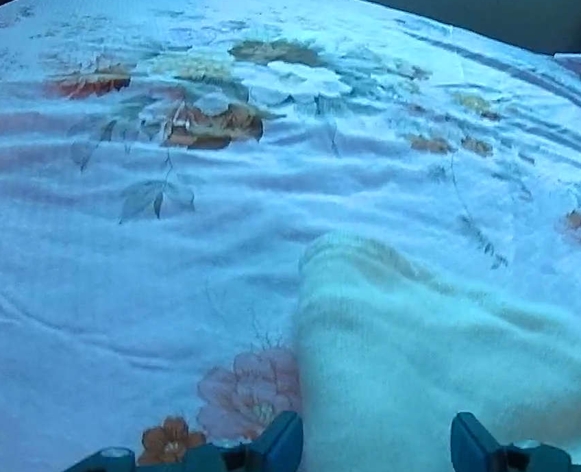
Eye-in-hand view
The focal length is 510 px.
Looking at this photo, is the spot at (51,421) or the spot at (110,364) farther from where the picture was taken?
The spot at (110,364), it's more distant.
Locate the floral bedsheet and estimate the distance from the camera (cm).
(118,220), 32.9 cm
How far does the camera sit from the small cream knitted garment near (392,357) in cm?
It's roughly 21.0 cm from the lens.
